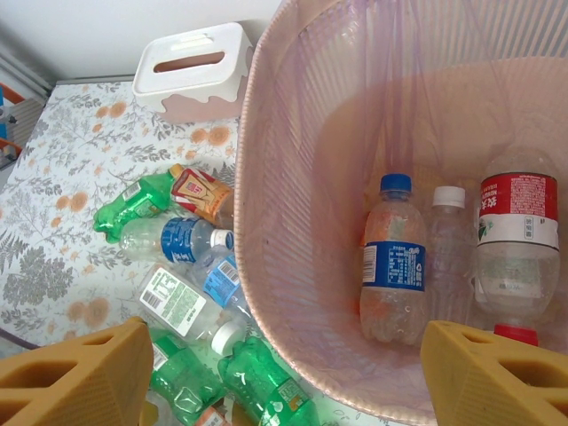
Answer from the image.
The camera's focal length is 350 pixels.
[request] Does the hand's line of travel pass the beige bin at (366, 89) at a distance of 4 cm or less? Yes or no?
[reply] No
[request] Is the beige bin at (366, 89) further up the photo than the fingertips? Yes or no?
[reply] Yes
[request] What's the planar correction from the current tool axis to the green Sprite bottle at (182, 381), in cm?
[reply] 11.9 cm left / 28.0 cm down
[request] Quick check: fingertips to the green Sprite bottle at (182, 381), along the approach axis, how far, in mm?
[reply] 204 mm
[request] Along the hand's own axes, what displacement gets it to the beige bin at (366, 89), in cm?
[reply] 6.4 cm right / 3.7 cm up / 22.2 cm forward
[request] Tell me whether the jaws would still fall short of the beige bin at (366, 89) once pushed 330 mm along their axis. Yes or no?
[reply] No
